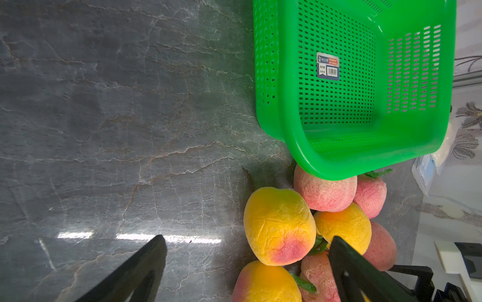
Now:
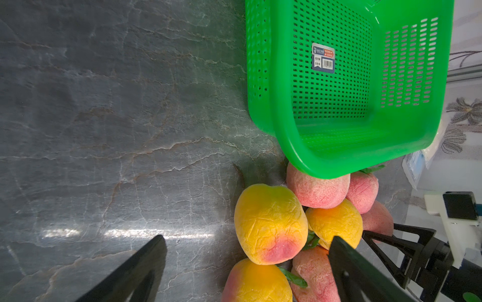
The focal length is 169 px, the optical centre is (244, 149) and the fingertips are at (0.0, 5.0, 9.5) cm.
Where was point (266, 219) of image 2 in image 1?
[275, 220]
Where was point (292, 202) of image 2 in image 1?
[300, 204]
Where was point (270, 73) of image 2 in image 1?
[278, 81]
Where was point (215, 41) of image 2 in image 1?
[225, 53]
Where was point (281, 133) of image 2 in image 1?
[289, 137]
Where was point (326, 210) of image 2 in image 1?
[334, 213]
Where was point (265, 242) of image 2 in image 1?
[274, 242]
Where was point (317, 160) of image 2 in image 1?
[324, 162]
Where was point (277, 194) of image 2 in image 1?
[285, 196]
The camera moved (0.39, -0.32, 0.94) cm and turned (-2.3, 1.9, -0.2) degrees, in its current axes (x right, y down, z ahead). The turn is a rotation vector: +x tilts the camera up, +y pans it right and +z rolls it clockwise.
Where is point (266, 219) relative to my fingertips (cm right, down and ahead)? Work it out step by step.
Match in image 1: (275, 220)
Lens distortion: small
Corrected for the turn = (275, 220) rotated by (2.3, -1.9, 0.2) degrees = (269, 212)
Shift in y = 212 - 219 = -7 px, too small to triangulate
Estimated depth: about 15.6 cm
Right of the camera: about 2.1 cm
Down from the camera: about 6.0 cm
From the fingertips = (right, down, depth) - fingertips = (2.1, 6.0, 15.6) - (0.0, 5.0, 9.5) = (2.1, 1.0, 6.1) cm
Between the fingers? no
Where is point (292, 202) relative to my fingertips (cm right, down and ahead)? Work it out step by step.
Match in image 1: (300, 204)
Lens distortion: small
Corrected for the turn = (300, 204) rotated by (2.3, -1.9, 0.2) degrees = (293, 196)
Shift in y = 196 - 202 = -6 px, too small to triangulate
Estimated depth: about 17.1 cm
Right of the camera: about 4.9 cm
Down from the camera: about 5.0 cm
From the fingertips = (right, down, depth) - fingertips = (4.9, 5.0, 17.1) - (0.0, 5.0, 9.5) = (4.9, 0.0, 7.6) cm
Between the fingers? no
